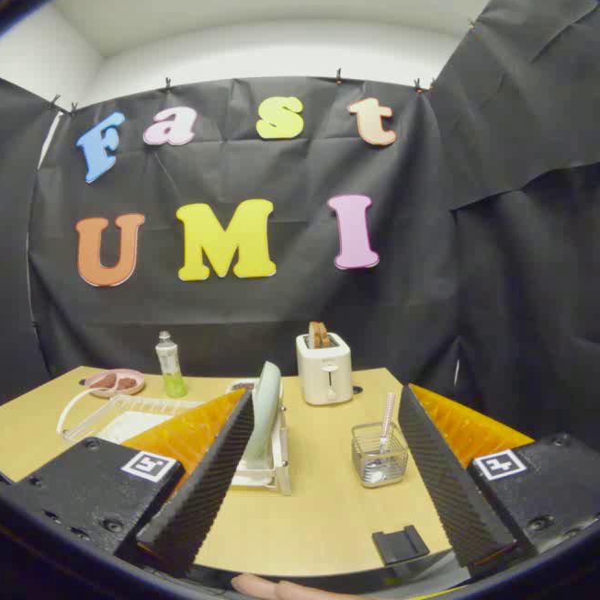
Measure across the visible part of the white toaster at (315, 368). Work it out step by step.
True size ≈ 12.8 cm
Edges: (297, 370), (350, 366)
Size in pixels = √((350 - 297)² + (370 - 366)²) = 53 px
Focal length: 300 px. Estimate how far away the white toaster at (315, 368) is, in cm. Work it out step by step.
Distance from the camera = focal length × true size / size in pixels = 300 × 12.8 / 53 = 72.5 cm
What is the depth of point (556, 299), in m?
0.563
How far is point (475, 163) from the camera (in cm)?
87.0
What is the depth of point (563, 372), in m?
0.506
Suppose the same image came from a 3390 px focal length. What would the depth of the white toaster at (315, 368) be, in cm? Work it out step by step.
Distance from the camera = focal length × true size / size in pixels = 3390 × 12.8 / 53 = 818.7 cm
